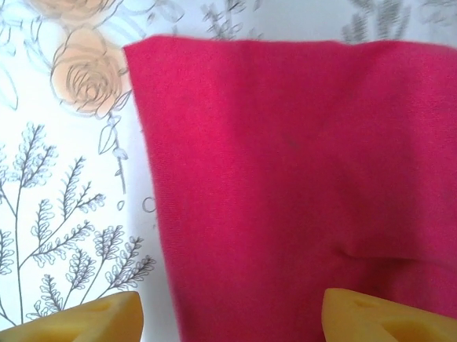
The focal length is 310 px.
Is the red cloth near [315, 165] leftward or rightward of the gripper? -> right
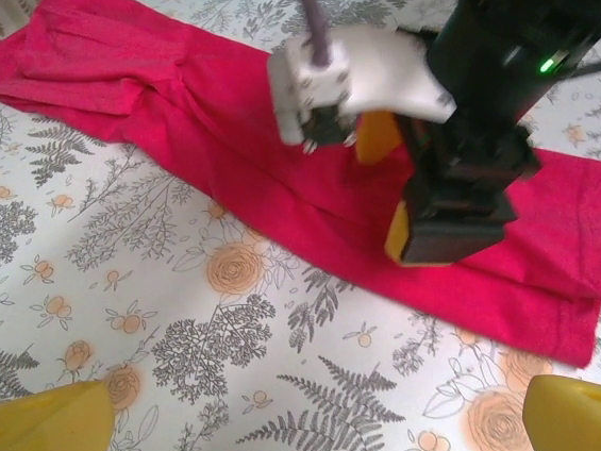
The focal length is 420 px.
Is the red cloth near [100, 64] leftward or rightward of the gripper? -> left
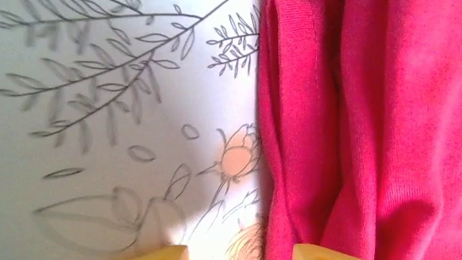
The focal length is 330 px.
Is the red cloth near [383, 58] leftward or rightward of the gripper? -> right
